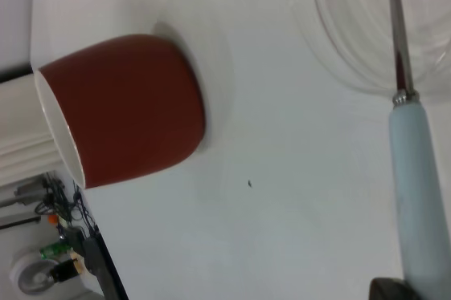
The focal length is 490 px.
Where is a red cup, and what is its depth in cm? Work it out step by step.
Location: (122, 103)
Edges: (102, 42), (146, 174)
Span in pixels = √((146 - 102)² + (174 - 42)²) = 139 px
Physical span ≈ 9.0 cm
Depth = focal length · physical span / span in pixels = 490 · 9.0 / 139 = 31.7 cm
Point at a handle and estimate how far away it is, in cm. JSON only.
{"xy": [425, 248], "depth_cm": 11.7}
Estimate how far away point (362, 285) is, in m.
0.247
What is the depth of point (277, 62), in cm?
23.8
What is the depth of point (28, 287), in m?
3.025
